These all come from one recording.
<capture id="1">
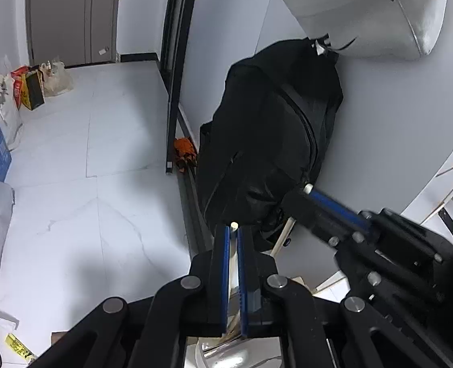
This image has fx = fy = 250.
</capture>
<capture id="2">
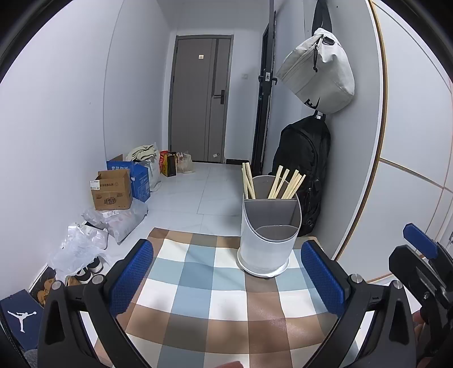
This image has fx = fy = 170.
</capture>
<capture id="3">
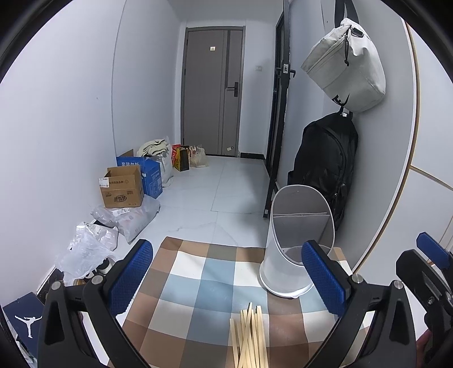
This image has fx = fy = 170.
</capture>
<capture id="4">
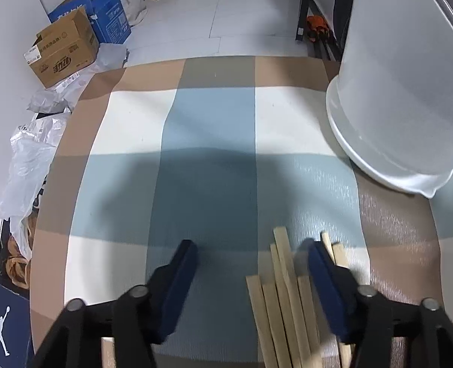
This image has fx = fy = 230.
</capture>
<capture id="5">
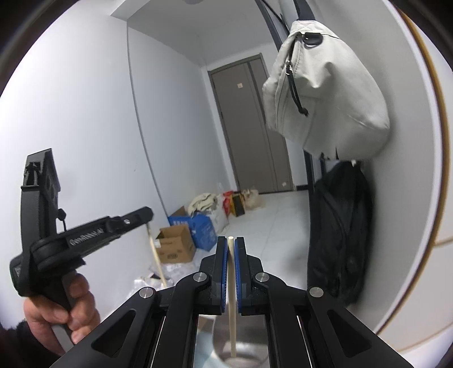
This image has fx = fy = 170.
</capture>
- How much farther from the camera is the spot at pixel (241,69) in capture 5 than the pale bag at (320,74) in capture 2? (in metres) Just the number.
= 1.650
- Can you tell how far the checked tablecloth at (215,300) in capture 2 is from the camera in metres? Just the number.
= 0.265
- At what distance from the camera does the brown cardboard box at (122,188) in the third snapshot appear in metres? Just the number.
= 0.935
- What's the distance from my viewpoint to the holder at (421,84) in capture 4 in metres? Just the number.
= 0.060
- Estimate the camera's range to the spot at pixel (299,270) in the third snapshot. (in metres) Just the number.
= 0.225
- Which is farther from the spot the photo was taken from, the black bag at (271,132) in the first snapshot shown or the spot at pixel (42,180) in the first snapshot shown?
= spot at pixel (42,180) in the first snapshot shown
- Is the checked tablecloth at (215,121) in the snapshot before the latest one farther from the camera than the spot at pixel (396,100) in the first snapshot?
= No
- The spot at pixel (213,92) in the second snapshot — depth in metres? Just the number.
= 2.178
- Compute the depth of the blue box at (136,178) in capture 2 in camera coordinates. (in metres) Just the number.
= 1.190
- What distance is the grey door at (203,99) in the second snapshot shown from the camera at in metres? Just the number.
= 2.223
